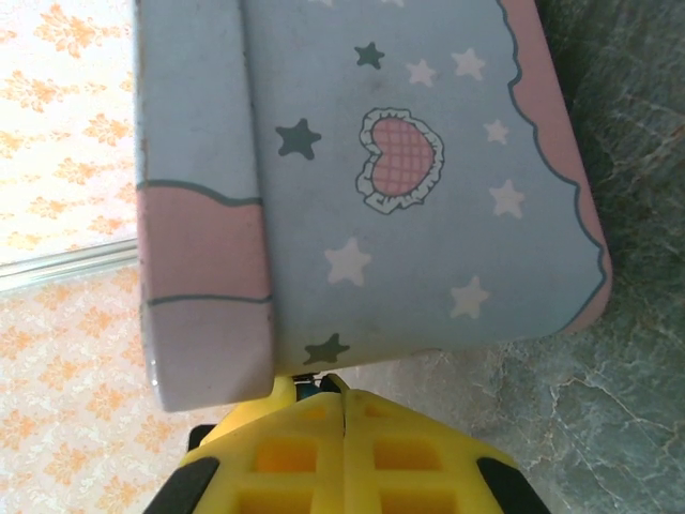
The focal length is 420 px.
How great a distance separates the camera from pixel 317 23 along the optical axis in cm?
7.7

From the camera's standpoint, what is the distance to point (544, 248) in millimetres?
74

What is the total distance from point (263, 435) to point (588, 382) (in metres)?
0.09

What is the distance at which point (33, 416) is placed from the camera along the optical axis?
0.65 meters

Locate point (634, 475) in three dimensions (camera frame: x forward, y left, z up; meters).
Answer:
(0.101, -0.070, -0.054)

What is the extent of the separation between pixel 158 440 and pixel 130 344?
0.17m

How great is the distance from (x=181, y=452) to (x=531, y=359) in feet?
2.24

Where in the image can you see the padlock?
(309, 390)

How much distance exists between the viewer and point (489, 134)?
0.08 metres

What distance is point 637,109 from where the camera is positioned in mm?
81

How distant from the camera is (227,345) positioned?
0.211ft

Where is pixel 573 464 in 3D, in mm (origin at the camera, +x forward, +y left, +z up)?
(120, -66, -61)

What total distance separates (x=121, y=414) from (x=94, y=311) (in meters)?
0.19

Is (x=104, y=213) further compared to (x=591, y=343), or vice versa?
(x=104, y=213)

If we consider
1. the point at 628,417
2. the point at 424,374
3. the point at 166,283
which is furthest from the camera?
the point at 424,374

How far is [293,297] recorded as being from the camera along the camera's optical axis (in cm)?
6.6

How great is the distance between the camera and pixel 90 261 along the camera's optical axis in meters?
0.76

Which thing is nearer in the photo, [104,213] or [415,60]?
[415,60]
